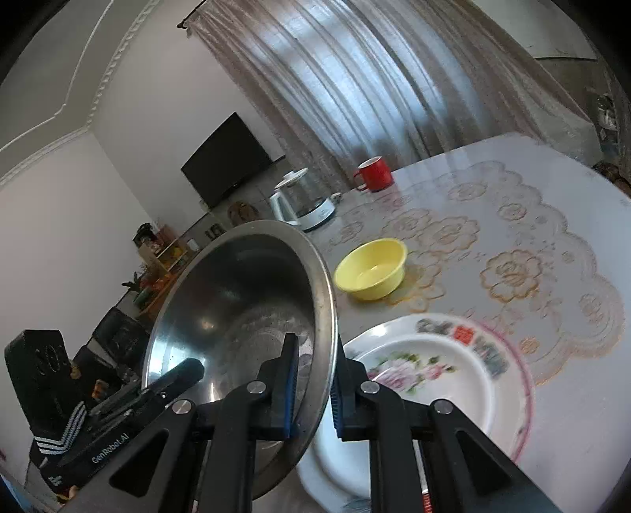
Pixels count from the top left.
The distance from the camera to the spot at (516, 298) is 19.6 centimeters.
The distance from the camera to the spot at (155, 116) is 188.6 centimeters.
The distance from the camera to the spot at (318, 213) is 69.7 centimeters.
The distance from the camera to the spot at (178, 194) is 253.7 centimeters.
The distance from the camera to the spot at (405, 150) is 151.4 centimeters.
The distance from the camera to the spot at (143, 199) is 276.6 centimeters.
